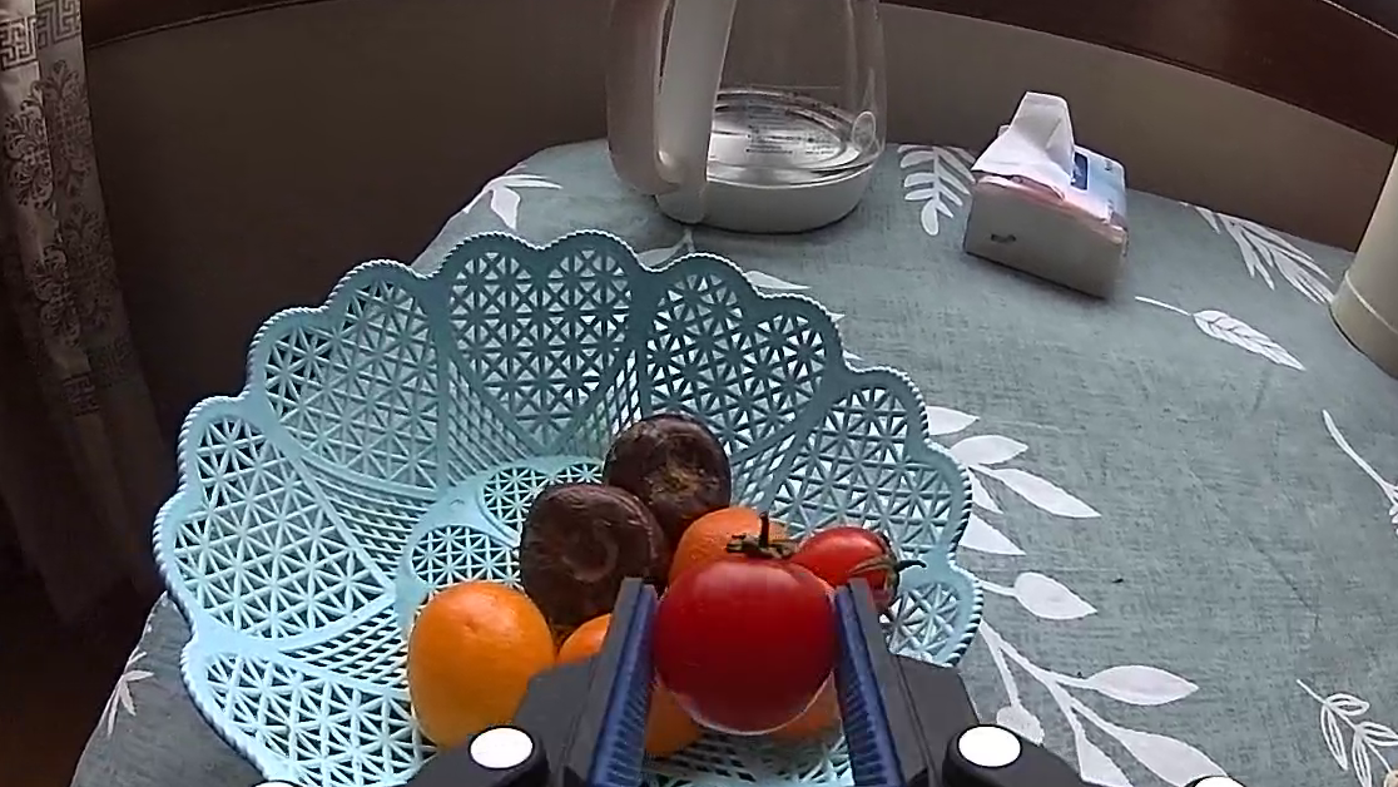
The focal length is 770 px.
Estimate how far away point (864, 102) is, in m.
0.419
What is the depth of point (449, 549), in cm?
22.4
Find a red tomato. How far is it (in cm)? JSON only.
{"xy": [743, 644], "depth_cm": 10.7}
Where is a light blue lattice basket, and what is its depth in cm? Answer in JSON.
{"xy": [395, 430], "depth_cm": 23.7}
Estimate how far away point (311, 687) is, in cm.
16.1
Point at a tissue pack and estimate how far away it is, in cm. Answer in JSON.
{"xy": [1049, 203], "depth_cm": 39.3}
